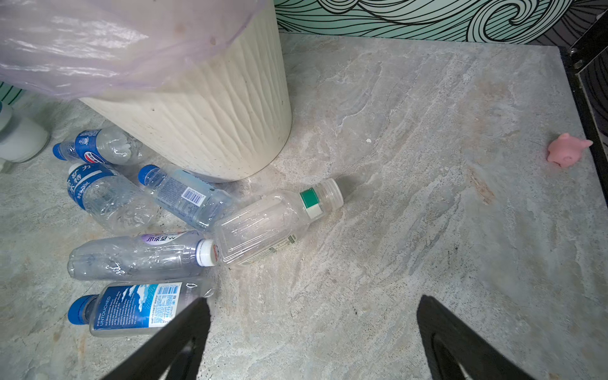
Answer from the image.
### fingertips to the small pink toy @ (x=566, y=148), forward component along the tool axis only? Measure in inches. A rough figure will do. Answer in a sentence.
Depth-wise, along the approach, the small pink toy @ (x=566, y=148) lies in front of the fingers by 9 inches.

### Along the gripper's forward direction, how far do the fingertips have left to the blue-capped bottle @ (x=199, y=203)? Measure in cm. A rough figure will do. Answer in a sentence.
Counting only the direction the gripper points, the blue-capped bottle @ (x=199, y=203) is ahead of the jaw tips by 18 centimetres.

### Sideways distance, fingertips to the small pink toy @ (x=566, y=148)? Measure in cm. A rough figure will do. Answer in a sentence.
The lateral offset of the small pink toy @ (x=566, y=148) from the gripper fingertips is 35 centimetres right.

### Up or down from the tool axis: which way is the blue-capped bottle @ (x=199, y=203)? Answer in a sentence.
In the end effector's frame, pointing straight at the blue-capped bottle @ (x=199, y=203) requires the gripper to move down.

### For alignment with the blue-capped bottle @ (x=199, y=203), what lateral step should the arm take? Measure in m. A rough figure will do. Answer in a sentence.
The off-center distance of the blue-capped bottle @ (x=199, y=203) from the gripper centerline is 0.14 metres left.

